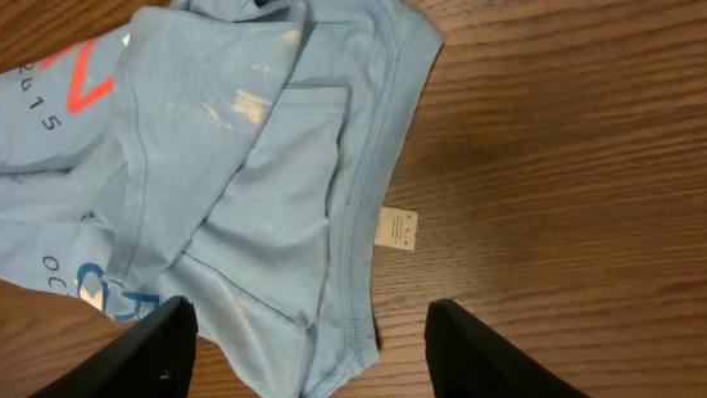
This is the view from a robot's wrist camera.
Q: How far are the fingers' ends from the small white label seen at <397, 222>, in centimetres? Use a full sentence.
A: The separation between the fingertips and the small white label seen at <397, 222> measures 17.3cm.
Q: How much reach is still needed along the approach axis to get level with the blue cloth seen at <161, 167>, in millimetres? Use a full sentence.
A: The along-axis distance from the fingertips to the blue cloth seen at <161, 167> works out to 182mm.
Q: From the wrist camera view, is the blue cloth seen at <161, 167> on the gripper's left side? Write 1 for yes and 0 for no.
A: 1
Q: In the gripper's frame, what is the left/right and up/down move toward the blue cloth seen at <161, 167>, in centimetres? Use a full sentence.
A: The in-plane displacement from the gripper axis to the blue cloth seen at <161, 167> amounts to 10.1cm left and 4.5cm down.
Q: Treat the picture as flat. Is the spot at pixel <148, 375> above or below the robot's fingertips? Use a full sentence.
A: The spot at pixel <148, 375> appears below the robot's fingertips in the picture.
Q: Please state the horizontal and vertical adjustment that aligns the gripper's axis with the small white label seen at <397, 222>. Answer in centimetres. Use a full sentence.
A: Aligning the claw with the small white label seen at <397, 222> in the tool frame takes 5.3cm right and 6.7cm down.
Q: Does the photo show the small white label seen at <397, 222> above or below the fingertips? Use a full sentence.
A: The small white label seen at <397, 222> appears above the fingertips in the photo.
